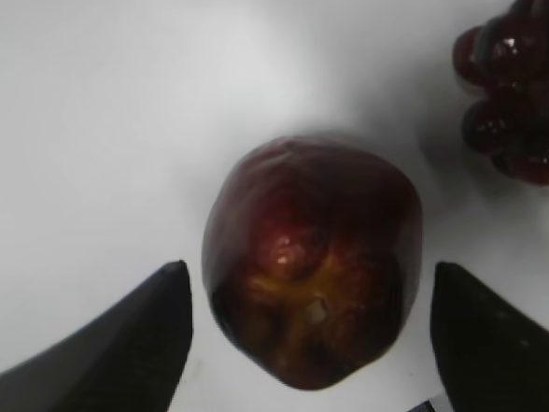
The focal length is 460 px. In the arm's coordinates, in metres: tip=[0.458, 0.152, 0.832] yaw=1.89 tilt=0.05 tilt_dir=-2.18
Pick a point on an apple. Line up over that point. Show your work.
Apple: at (312, 259)
Where the gripper would land: (307, 293)
Gap right in the image ≈ 0.001 m
Gap up in the image ≈ 0.012 m
Image right, in the arm's axes = (cos(yaw), sin(yaw)) = (cos(1.89), sin(1.89)) = (-0.314, 0.949)
Image up, in the arm's axes = (-sin(yaw), cos(yaw)) = (-0.949, -0.314)
Move = gap right × image right + gap up × image up = 0.001 × (-0.314, 0.949) + 0.012 × (-0.949, -0.314) = (-0.012, -0.003) m
Target = tip + move = (0.458, 0.152) + (-0.012, -0.003) = (0.446, 0.149) m
Length of the move = √((-0.012)² + (-0.003)²) = 0.012 m
Lined up before the move (within 0.02 m)? 0.012 < 0.02, so yes
